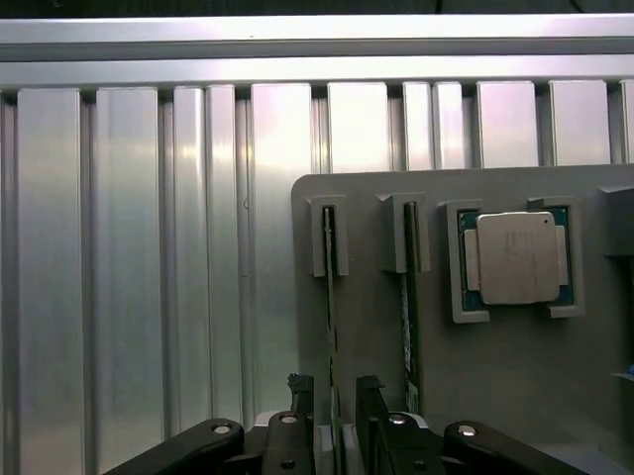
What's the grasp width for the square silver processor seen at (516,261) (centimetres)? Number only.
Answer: 4.2
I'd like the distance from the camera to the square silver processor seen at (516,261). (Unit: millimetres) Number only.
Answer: 181
